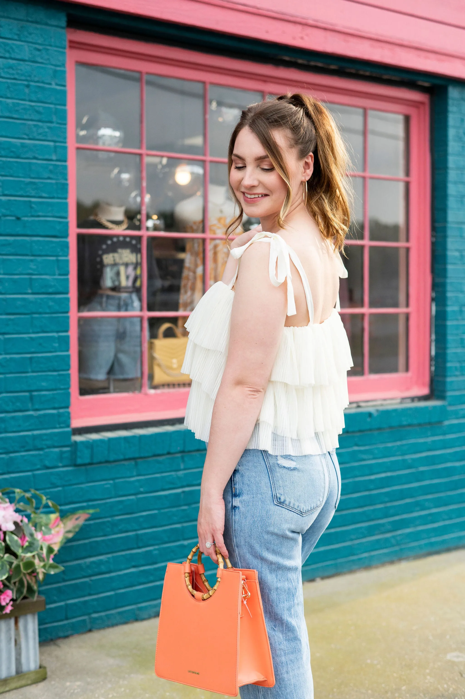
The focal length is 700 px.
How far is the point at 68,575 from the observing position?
3.16 metres

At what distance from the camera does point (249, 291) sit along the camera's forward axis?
5.29 feet

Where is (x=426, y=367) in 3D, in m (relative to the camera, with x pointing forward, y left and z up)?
(4.51, -1.24, -0.11)

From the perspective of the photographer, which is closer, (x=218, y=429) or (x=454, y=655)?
(x=218, y=429)

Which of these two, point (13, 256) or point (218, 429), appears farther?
point (13, 256)

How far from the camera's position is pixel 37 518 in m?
2.84

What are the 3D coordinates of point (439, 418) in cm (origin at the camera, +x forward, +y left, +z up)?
(440, -130, -43)

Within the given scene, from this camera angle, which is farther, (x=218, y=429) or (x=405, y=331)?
(x=405, y=331)

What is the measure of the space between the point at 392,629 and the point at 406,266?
2.24 metres

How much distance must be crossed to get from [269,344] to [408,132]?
3314 millimetres

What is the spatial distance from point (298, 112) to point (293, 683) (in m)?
1.38

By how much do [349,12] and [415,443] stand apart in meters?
2.52

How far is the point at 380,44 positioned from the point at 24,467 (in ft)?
9.82

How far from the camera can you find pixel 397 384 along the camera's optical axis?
446 centimetres

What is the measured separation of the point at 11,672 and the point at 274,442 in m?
1.73

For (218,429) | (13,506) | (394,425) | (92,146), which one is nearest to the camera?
(218,429)

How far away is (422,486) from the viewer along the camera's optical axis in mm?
4371

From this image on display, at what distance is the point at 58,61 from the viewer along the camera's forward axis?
9.94 feet

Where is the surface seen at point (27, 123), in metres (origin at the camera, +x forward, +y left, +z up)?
(2.98, 0.87, 0.96)

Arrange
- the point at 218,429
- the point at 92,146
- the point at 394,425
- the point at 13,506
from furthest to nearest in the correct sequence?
the point at 394,425
the point at 92,146
the point at 13,506
the point at 218,429

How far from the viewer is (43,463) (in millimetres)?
3078

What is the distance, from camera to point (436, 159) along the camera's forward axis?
14.5 feet

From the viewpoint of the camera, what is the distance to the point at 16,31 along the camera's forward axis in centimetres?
294
